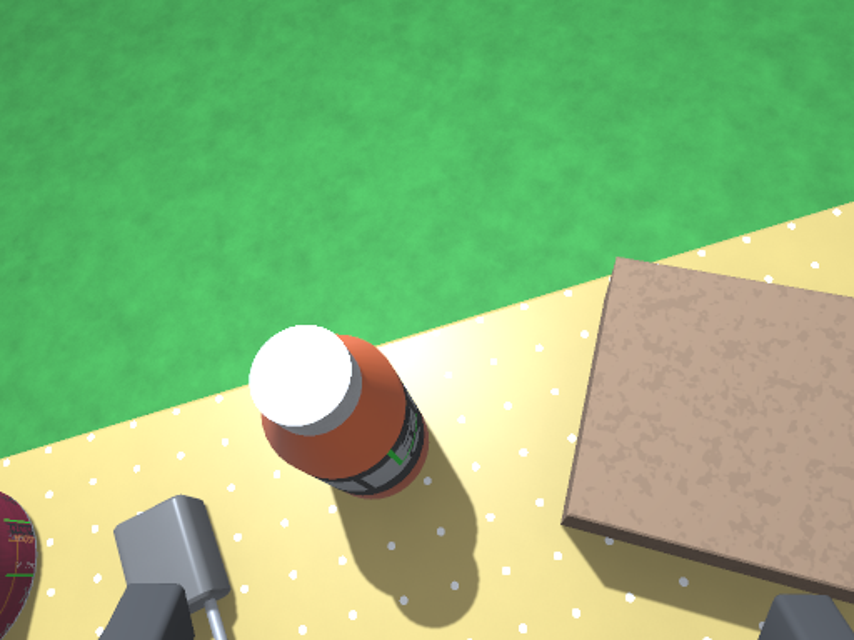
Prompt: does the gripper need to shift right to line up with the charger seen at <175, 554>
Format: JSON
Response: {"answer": false}

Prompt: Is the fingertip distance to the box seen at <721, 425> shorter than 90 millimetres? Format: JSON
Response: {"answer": false}

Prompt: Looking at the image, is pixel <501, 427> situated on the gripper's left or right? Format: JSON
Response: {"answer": "right"}

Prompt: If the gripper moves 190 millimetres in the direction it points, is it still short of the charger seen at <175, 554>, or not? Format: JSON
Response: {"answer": false}

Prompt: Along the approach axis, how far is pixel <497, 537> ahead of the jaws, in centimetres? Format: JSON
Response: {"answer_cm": 11.1}

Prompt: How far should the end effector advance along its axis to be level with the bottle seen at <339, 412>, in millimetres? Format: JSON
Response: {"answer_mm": 75}

